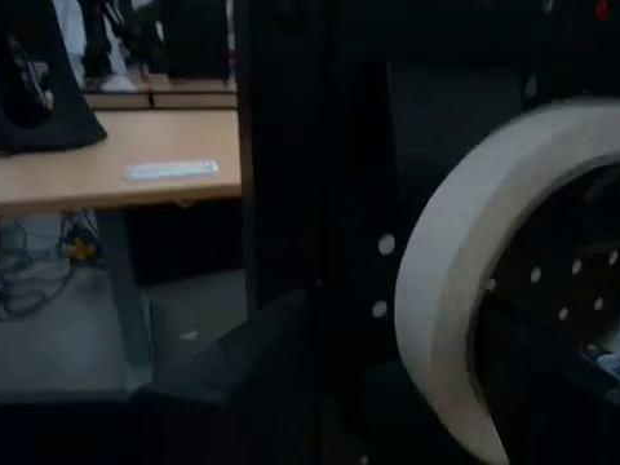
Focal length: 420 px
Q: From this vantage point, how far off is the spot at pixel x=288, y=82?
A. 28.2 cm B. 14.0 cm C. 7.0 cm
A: B
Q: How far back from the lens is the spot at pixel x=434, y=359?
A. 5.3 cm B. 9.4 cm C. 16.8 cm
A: B
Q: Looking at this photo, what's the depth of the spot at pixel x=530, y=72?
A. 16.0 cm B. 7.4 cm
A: A
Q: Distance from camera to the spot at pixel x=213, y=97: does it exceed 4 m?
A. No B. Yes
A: A
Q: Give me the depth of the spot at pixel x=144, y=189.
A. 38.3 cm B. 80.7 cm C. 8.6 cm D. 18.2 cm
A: B
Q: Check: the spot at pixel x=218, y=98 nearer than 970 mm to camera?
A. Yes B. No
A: B
